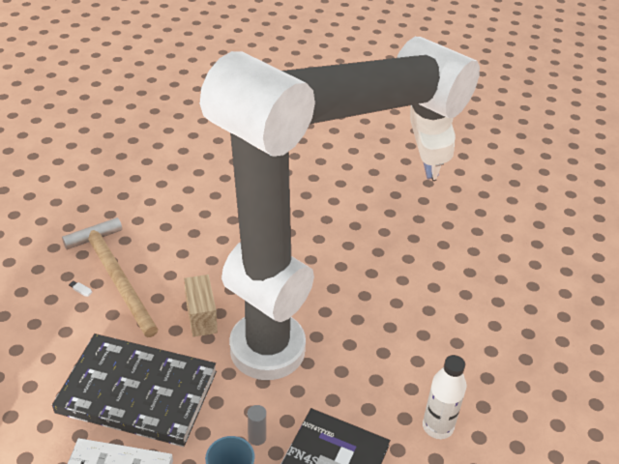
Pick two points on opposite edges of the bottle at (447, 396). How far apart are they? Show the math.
Real span ≈ 4.8 cm
Edge pixels: (429, 392), (461, 400)
Span in pixels = √((461 − 429)² + (400 − 392)²) = 33 px
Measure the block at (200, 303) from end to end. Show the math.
Real span ≈ 10.0 cm
Edge pixels: (196, 276), (206, 334)
Span in pixels = √((206 − 196)² + (334 − 276)²) = 59 px
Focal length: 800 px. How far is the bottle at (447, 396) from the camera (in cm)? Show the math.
Depth = focal length × real span ÷ span in pixels = 800 × 4.8 ÷ 33 = 116.4 cm
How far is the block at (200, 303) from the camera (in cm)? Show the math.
Depth = focal length × real span ÷ span in pixels = 800 × 10.0 ÷ 59 = 135.6 cm
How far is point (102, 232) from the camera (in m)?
1.520
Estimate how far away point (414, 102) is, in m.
1.202
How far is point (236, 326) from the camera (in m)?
1.345
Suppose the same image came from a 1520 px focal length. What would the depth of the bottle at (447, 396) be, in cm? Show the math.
Depth = focal length × real span ÷ span in pixels = 1520 × 4.8 ÷ 33 = 221.1 cm
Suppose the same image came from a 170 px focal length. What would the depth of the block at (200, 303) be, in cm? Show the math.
Depth = focal length × real span ÷ span in pixels = 170 × 10.0 ÷ 59 = 28.8 cm
